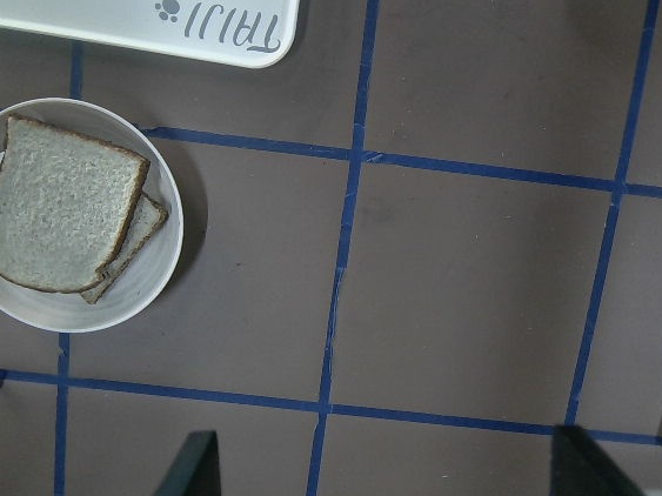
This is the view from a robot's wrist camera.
Input: Please tell me the depth of pixel 650,171 as seen from the camera.
Output: 48 cm
Input: Tell me how far it is between pixel 650,171 and pixel 331,301.
Output: 31 cm
Input: I want to know how far pixel 148,482 is from the camera.
Output: 54 cm
Input: Give me the range from the camera to pixel 456,287.
Output: 50 cm
Input: Pixel 590,113 is less than 90 cm from camera, true?
Output: yes
Input: What distance is there between pixel 456,287 and pixel 300,38?
Output: 26 cm
Input: Estimate the camera's range to pixel 331,301.
Output: 50 cm
